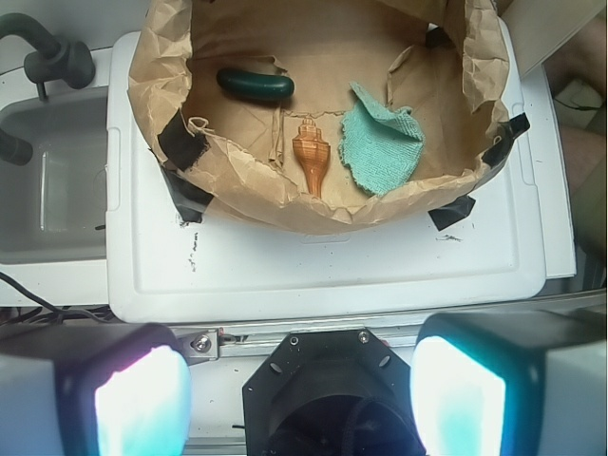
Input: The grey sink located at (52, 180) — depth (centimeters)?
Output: 37.0 cm
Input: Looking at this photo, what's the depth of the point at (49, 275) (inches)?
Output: 12.2 in
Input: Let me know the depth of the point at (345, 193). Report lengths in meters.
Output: 0.287 m
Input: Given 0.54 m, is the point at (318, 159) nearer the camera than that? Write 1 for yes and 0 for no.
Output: 1
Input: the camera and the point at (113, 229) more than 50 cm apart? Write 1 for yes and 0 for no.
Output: 0
